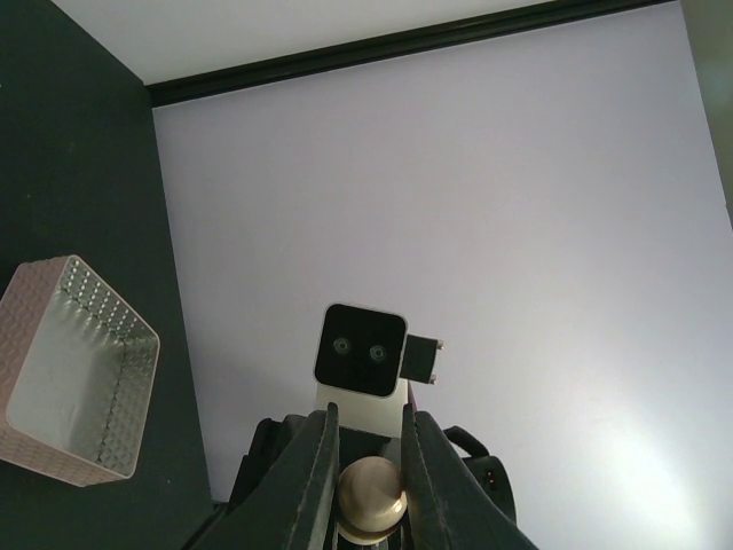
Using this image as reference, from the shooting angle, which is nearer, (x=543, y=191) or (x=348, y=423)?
(x=348, y=423)

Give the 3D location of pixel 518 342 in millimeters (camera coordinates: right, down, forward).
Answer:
(249, 107, 749)

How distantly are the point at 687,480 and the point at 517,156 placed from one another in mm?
596

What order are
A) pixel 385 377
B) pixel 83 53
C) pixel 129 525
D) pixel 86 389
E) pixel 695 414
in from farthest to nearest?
1. pixel 695 414
2. pixel 83 53
3. pixel 129 525
4. pixel 86 389
5. pixel 385 377

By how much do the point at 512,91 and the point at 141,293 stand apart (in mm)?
683

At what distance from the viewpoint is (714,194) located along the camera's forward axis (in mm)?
744

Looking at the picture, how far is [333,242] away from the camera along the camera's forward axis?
0.780 meters

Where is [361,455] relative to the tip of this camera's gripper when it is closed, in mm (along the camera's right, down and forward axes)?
(-4, 46, 105)

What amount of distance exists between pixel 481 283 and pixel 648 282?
0.275 metres

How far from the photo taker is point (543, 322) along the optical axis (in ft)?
2.455

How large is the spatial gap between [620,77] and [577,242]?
29.8 cm

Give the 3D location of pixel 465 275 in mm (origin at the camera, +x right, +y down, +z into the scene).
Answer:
(164, -4, 762)

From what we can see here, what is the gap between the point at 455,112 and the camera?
0.781 m

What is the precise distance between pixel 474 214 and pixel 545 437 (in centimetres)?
38.7

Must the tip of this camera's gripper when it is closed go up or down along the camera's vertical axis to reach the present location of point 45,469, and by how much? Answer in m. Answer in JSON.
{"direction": "down", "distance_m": 0.138}

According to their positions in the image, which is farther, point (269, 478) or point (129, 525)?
point (129, 525)

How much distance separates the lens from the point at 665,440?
2.367 feet

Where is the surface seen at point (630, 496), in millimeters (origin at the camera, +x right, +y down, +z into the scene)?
(425, 355, 722)

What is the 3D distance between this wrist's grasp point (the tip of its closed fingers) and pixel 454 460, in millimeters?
30

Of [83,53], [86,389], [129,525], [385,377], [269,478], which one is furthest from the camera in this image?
[83,53]

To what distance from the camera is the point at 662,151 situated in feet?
2.474

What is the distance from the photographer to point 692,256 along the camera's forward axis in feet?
2.421

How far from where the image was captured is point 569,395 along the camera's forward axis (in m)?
0.738

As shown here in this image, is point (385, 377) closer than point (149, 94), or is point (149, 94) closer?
point (385, 377)

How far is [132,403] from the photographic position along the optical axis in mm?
510

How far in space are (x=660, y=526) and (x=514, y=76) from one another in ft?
2.571

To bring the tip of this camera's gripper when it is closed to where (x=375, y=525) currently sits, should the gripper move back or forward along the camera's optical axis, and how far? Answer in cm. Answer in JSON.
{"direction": "back", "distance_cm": 1.7}
